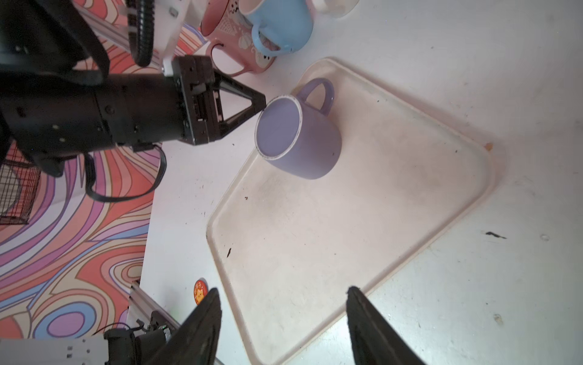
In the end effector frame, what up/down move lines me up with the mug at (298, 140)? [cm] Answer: Around 2.7 centimetres up, I think.
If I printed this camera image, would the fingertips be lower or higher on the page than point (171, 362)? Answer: In the camera image, the fingertips appear higher than point (171, 362).
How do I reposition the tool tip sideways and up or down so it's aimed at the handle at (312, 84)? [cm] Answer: 5.4 centimetres right and 7.2 centimetres up, roughly.
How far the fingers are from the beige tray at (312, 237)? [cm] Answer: About 19.3 centimetres from the beige tray at (312, 237).
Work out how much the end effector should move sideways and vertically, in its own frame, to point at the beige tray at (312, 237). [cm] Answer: You'd move 4.8 centimetres right and 10.3 centimetres down.
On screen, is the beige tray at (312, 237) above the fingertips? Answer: Yes.
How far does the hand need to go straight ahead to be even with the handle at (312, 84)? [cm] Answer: 27.7 centimetres more.
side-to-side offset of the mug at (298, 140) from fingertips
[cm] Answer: For the mug at (298, 140): 2.3 centimetres right.
